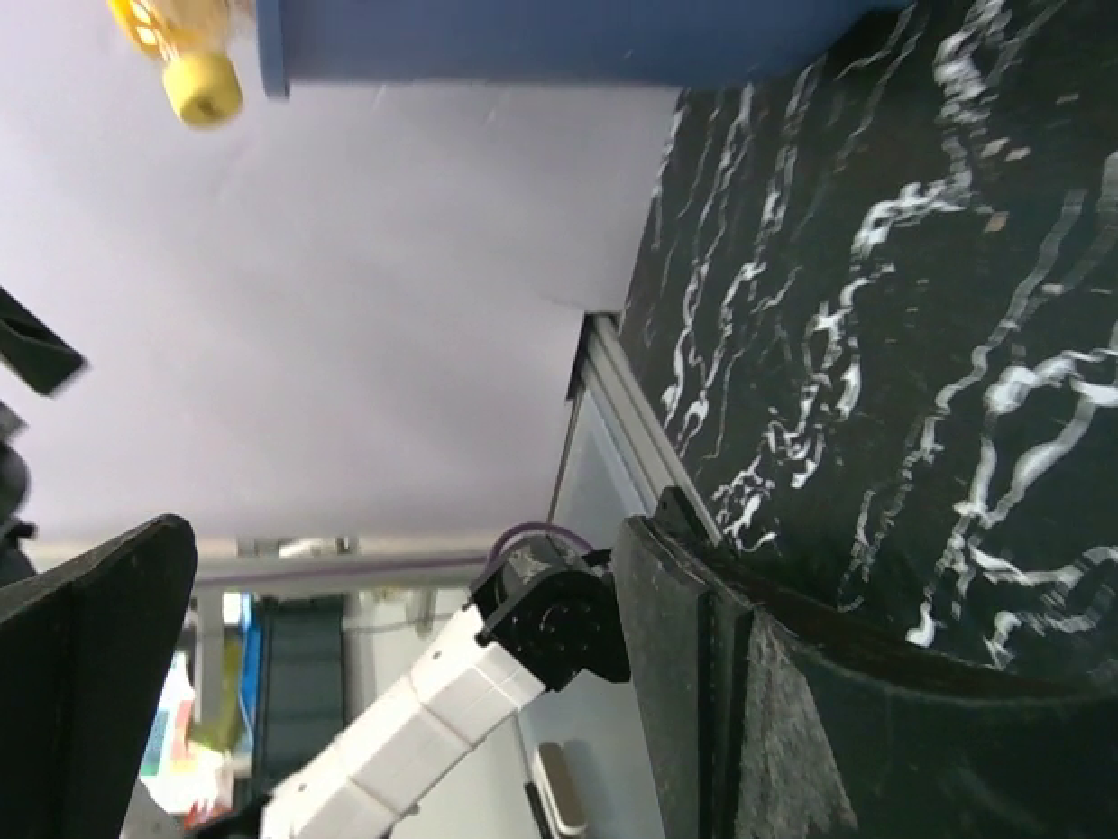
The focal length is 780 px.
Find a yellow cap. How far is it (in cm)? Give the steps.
Location: (202, 85)
Edge pixels: (169, 99), (237, 78)
Apparent span = √((237 - 169)² + (99 - 78)²) = 71 px
True span ≈ 3.0 cm
Depth = focal length · true span / apparent span = 780 · 3.0 / 71 = 33.0 cm
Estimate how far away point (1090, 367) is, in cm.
25.5
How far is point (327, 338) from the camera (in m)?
0.704
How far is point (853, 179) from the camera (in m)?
0.370
